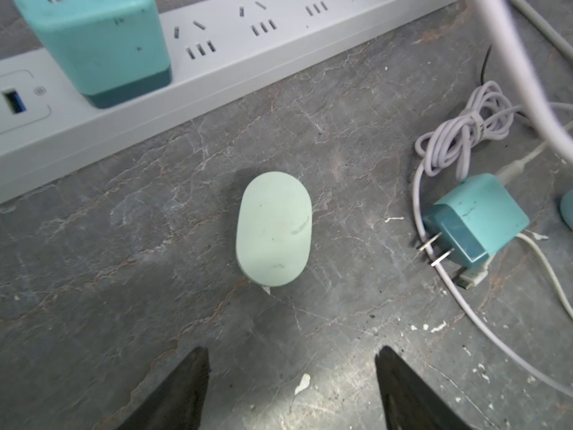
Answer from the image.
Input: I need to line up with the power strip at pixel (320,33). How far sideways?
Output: Right: 0.8 in.
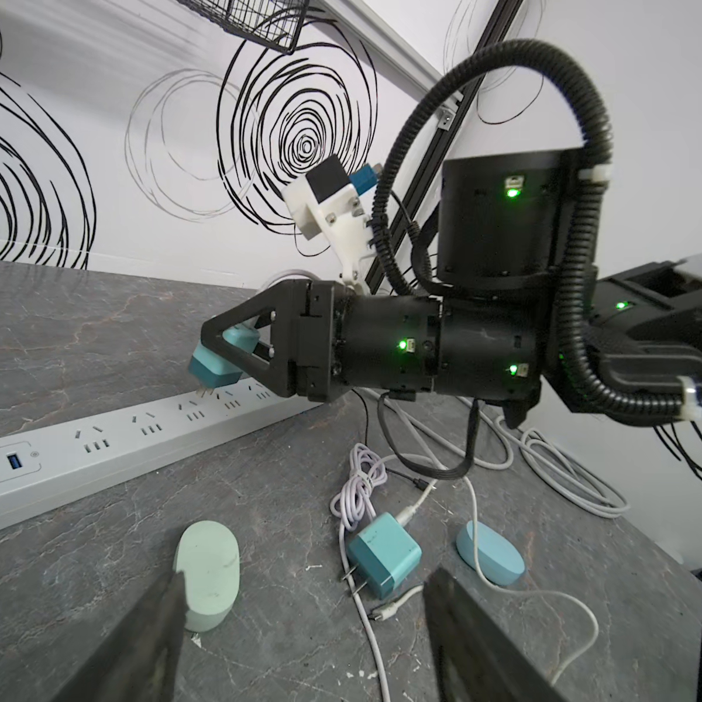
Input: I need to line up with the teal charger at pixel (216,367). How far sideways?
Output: Left: 2.4 in.
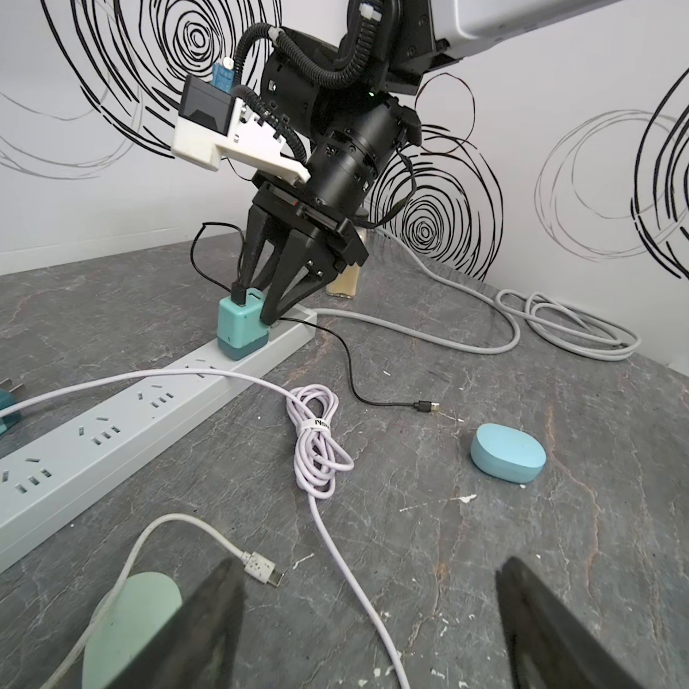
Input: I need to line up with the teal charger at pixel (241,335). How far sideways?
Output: Left: 4.1 in.
